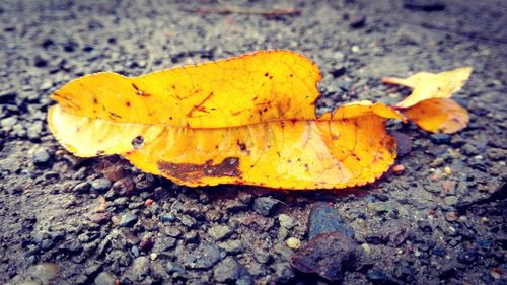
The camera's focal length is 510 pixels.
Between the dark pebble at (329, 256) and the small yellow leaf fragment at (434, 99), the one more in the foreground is the dark pebble.
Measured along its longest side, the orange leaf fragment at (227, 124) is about 6.7 cm.
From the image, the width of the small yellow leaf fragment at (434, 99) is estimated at 1.5 cm.
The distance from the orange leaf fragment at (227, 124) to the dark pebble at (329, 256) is 3.1 cm.
